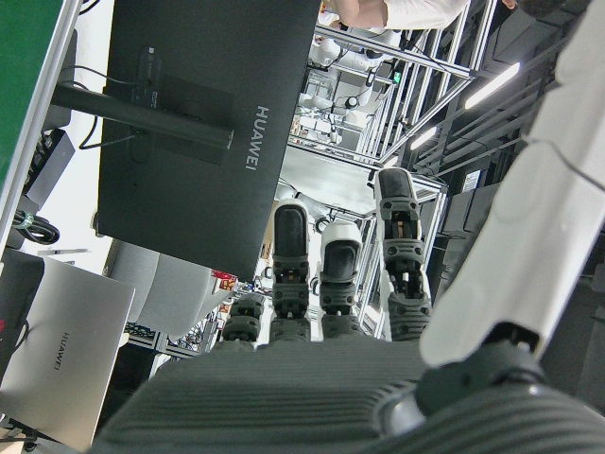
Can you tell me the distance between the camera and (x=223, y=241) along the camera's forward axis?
0.808 m

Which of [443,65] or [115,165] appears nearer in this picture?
[115,165]

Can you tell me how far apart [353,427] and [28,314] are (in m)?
0.909

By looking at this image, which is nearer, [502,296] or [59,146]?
[502,296]

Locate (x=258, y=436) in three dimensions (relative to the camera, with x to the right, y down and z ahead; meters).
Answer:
(-0.009, 0.042, 0.090)

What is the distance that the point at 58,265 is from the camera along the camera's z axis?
818mm

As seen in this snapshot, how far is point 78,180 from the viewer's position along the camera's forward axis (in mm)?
913

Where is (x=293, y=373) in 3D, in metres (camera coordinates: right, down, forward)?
(-0.003, 0.035, 0.108)

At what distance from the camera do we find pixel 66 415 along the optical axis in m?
0.790

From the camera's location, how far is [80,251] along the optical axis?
1.018 meters

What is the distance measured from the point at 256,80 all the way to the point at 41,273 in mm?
526

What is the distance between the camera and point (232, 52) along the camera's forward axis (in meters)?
0.684

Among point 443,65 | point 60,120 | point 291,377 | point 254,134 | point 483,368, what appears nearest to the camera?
point 483,368

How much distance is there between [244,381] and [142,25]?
0.729 m

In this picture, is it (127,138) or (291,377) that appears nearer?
(291,377)

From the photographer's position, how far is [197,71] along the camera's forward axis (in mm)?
700

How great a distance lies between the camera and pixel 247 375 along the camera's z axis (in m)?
0.107

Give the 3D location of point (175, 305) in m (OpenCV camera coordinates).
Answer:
(-0.606, 0.357, 2.069)

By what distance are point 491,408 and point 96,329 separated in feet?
2.776

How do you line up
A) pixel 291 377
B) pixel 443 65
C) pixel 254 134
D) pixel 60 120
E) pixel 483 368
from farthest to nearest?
1. pixel 443 65
2. pixel 60 120
3. pixel 254 134
4. pixel 291 377
5. pixel 483 368

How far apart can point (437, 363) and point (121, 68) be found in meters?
0.764

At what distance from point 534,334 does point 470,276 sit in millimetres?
17

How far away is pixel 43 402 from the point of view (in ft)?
2.619
